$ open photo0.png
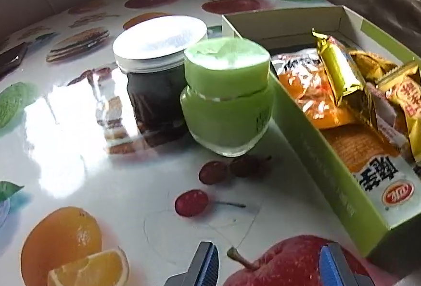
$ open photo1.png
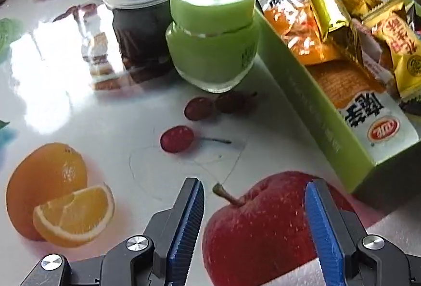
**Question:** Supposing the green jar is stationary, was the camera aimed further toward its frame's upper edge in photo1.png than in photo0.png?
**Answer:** No

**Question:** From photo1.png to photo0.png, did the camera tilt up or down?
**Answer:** Up

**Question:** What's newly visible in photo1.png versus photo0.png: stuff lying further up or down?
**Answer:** Down

